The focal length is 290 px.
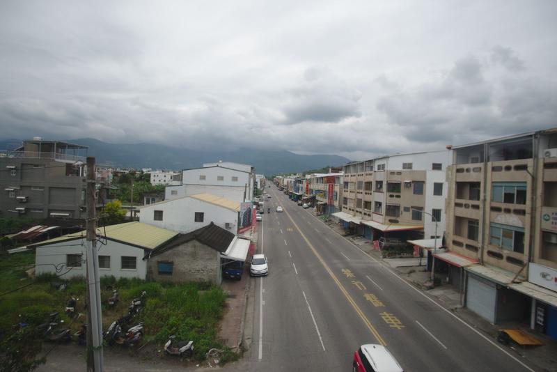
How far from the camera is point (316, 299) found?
807 inches

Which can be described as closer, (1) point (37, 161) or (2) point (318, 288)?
(2) point (318, 288)

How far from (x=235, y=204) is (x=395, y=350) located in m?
27.2

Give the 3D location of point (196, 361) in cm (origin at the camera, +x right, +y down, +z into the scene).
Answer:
(-367, 785, 1316)

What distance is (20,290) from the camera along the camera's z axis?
18.2 m

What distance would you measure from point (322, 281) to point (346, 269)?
14.8 ft

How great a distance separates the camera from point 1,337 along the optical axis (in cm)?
895

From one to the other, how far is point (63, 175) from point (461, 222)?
152 ft

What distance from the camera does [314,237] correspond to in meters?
44.2

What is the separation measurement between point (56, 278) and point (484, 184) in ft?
98.8

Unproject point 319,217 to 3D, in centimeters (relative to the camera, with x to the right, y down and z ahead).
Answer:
(983, 735, 6962)

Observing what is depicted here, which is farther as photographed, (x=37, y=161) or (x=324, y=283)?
(x=37, y=161)

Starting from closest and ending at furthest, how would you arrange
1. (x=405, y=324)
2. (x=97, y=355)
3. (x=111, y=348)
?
(x=97, y=355) < (x=111, y=348) < (x=405, y=324)

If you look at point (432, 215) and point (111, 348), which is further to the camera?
point (432, 215)

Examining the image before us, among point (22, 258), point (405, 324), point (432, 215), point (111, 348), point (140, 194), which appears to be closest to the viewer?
point (111, 348)

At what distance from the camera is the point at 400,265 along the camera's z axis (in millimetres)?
30406

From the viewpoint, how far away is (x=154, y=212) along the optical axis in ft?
90.4

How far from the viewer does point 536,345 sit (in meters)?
15.2

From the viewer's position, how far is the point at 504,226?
18281 millimetres

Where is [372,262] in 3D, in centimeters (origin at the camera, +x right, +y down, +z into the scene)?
(1012, 818, 3148)

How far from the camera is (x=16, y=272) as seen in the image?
907 inches

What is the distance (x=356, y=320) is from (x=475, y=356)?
5.88 metres

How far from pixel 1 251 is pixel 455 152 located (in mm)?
42617
